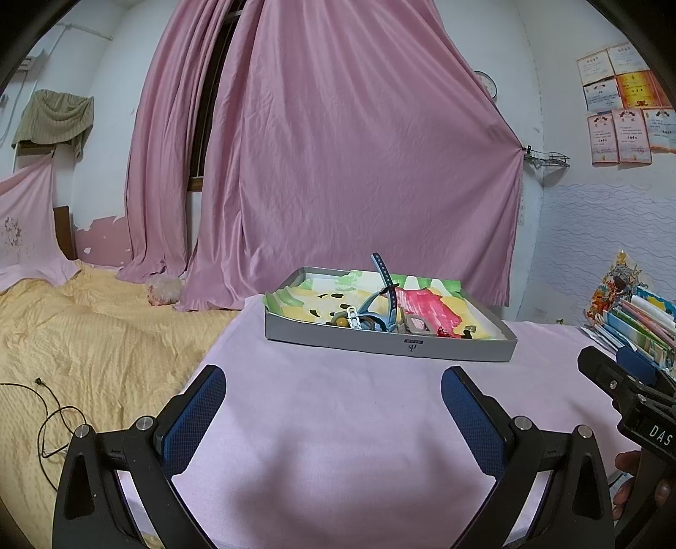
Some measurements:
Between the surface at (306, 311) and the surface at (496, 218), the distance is 1140 mm.
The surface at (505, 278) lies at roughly 1160 mm from the camera.
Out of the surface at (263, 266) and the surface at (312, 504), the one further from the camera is the surface at (263, 266).
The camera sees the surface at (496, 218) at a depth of 1057 mm.
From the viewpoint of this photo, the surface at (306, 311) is 399 mm away.
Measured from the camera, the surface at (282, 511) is 118 mm away.
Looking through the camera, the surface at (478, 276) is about 1151 mm away.
